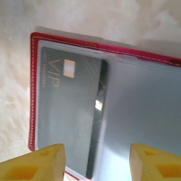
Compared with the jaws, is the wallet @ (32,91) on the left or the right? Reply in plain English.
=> From the hand's current position, the wallet @ (32,91) is to the left.
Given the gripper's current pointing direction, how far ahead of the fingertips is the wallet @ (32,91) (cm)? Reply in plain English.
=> Along the gripper's pointing direction, the wallet @ (32,91) lies ahead of the fingertips by 6.6 cm.
